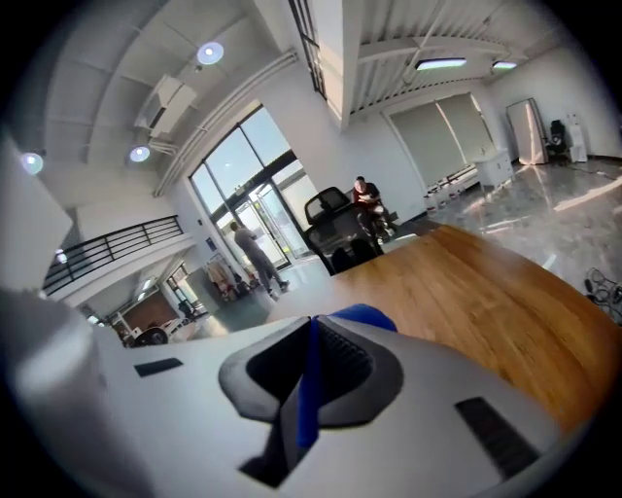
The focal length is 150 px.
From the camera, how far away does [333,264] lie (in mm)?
1118

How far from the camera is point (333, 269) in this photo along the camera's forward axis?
1.122 meters

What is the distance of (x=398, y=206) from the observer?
3121 mm

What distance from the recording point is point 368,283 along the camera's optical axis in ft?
1.822

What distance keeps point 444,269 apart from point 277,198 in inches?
162.52

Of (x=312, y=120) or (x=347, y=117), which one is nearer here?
(x=347, y=117)

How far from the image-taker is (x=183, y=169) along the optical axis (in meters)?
3.751

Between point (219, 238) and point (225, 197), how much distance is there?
54.73 inches

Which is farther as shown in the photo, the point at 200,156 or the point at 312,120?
the point at 200,156

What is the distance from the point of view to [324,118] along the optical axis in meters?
2.786

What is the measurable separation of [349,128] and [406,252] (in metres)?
3.470

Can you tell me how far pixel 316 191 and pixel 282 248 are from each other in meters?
1.967

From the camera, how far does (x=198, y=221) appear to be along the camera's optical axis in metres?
4.305

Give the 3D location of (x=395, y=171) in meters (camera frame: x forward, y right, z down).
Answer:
(2.889, 1.886, -1.665)

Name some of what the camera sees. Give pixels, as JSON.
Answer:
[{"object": "blue cloth", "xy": [308, 389]}]

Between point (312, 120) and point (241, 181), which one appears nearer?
point (312, 120)

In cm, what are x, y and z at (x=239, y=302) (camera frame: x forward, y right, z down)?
(398.1, -217.3, 174.3)

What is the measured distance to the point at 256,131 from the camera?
341.8cm
